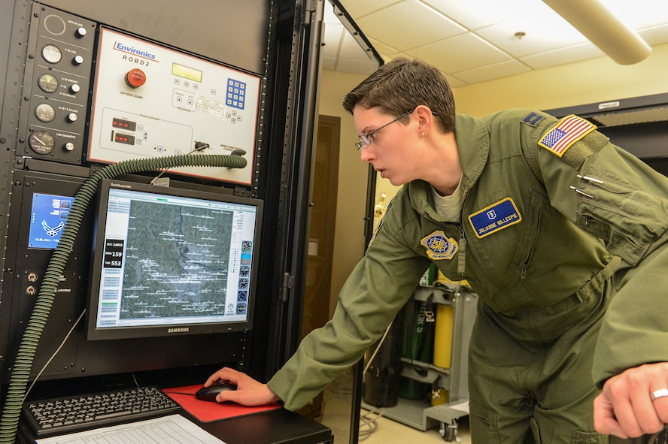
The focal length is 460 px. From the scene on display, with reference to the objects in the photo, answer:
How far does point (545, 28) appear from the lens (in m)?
3.47

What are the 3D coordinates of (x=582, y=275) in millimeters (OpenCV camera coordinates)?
(610, 131, 1140)

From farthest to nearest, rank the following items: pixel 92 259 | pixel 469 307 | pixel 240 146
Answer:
1. pixel 469 307
2. pixel 240 146
3. pixel 92 259

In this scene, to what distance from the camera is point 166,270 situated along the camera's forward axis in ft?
3.88

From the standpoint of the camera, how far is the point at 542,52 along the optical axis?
3898mm

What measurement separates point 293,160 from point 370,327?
558 millimetres

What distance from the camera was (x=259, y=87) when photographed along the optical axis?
1491 millimetres

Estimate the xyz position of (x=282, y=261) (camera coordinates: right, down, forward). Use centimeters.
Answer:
(-16, 12, 144)

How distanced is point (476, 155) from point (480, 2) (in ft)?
8.21

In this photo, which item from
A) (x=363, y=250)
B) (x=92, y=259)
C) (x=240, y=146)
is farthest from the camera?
(x=363, y=250)

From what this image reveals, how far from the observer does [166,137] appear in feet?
4.21

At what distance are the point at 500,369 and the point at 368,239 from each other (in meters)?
0.93

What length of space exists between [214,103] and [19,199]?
57cm

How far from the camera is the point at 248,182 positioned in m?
1.46

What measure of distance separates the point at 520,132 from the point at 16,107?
116 cm

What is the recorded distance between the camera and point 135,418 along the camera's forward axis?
0.97 metres

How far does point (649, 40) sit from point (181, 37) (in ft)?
12.3

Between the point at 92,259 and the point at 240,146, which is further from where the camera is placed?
the point at 240,146

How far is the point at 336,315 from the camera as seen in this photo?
1.26 meters

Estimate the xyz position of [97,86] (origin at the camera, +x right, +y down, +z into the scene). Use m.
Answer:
(-0.59, -0.34, 1.16)

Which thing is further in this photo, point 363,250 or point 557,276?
point 363,250

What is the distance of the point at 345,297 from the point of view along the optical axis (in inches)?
50.1

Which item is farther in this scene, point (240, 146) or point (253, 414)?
point (240, 146)
